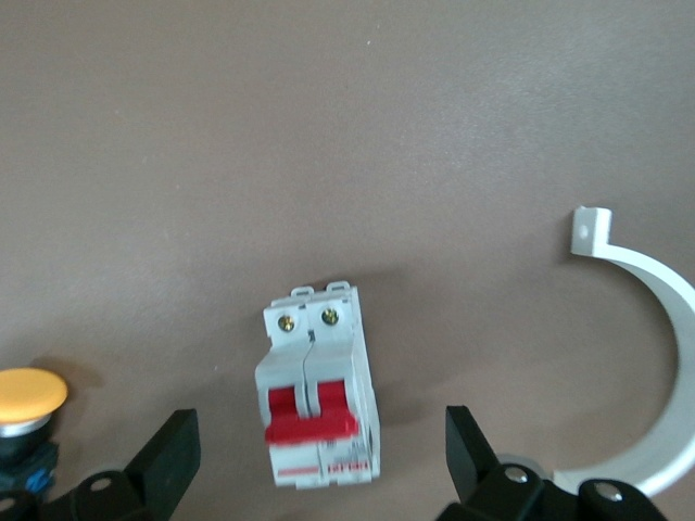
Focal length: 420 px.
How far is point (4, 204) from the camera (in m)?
0.21
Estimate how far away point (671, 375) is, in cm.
19.3
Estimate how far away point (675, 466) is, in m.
0.18
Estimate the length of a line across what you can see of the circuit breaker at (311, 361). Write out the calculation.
Real size: about 8.6 cm
Endpoints: (300, 288), (330, 484)
Size in the image = sqrt((330 - 300)^2 + (484 - 288)^2) = 198 px
